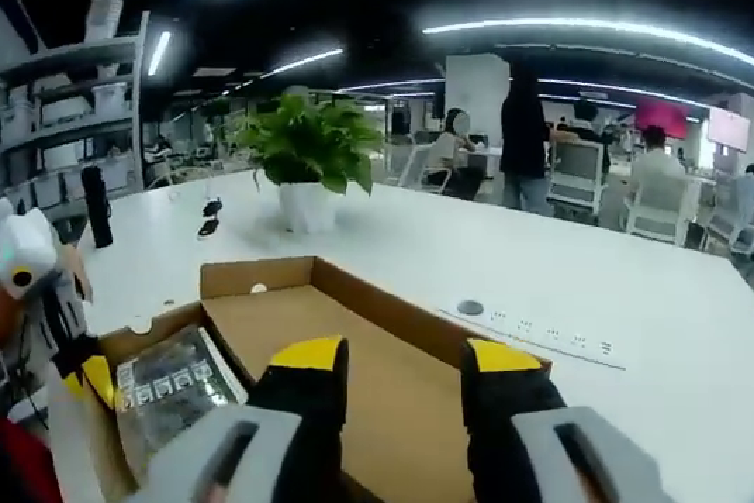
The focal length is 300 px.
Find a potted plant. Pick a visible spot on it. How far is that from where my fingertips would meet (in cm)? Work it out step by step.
Where the fingertips would meet: pixel (419, 331), depth: about 12.8 cm
Potted plant: pixel (310, 148), depth: about 61.4 cm
Forward = object depth - fingertip depth = 61.4 - 12.8 = 48.6 cm
Right of the fingertips: about -19.5 cm
Down from the fingertips: about -18.9 cm
Distance = sqrt(forward^2 + right^2 + down^2) = sqrt(48.6^2 + (-19.5)^2 + (-18.9)^2) = 55.7 cm
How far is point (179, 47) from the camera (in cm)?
303.5
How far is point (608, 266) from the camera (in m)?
0.515
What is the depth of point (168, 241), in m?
0.592
